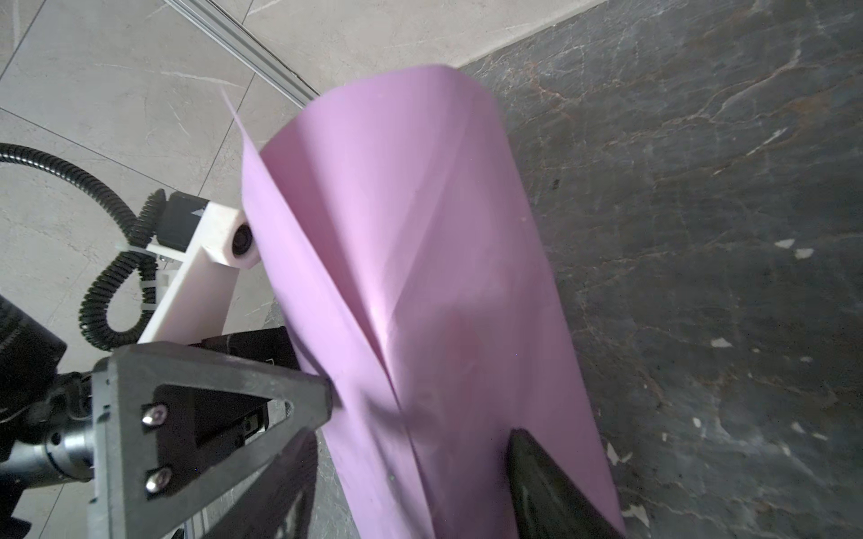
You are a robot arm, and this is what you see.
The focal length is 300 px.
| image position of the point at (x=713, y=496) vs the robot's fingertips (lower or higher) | Lower |
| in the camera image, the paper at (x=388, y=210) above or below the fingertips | Above |
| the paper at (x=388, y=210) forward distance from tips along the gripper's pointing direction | 1.9 centimeters |
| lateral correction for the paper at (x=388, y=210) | Left: 0.6 centimeters |
